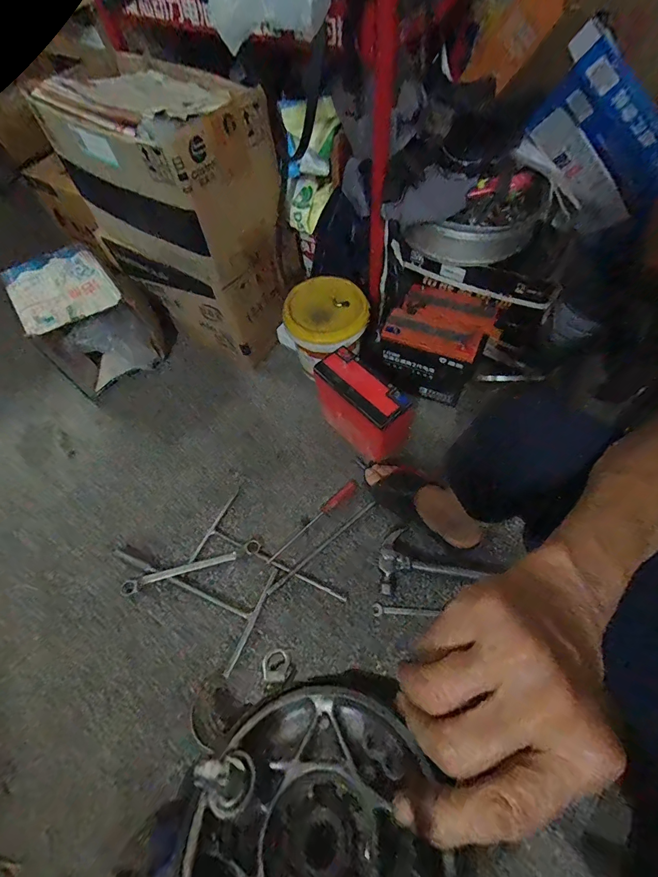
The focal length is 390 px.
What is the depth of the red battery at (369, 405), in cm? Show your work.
Edge pixels: (319, 361), (403, 445)
Real size parallel to the image plane ≈ 23.5 cm
Size in the image = sqrt((403 - 319)^2 + (445 - 361)^2) = 119 px
Depth = focal length * real size / size in the image = 390 * 23.5 / 119 = 77.0 cm
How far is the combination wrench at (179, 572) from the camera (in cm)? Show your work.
Edge pixels: (121, 590), (236, 552)
Real size parallel to the image plane ≈ 22.2 cm
Size in the image = sqrt((236 - 121)^2 + (590 - 552)^2) = 121 px
Depth = focal length * real size / size in the image = 390 * 22.2 / 121 = 71.6 cm
